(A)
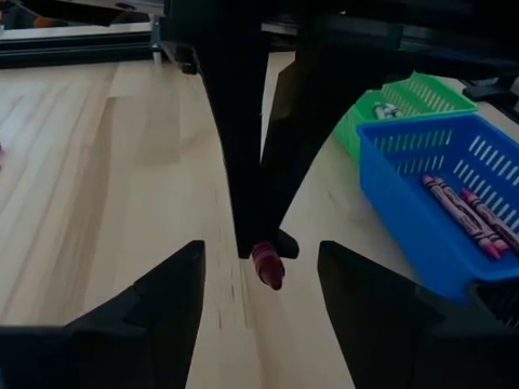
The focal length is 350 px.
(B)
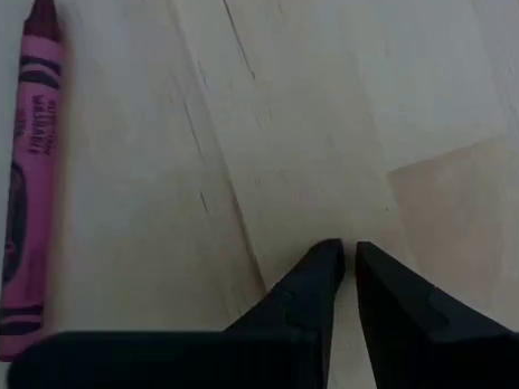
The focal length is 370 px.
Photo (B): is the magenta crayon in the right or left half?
left
